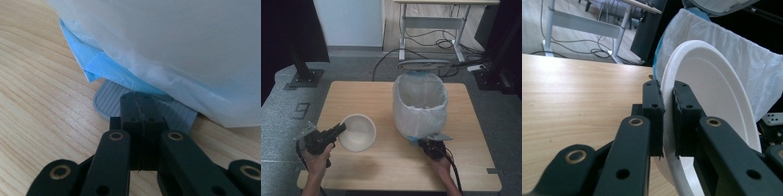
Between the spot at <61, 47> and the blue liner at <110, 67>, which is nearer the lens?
the blue liner at <110, 67>

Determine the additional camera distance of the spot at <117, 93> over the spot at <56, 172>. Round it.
7 centimetres

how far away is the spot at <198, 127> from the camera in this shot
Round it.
12 centimetres

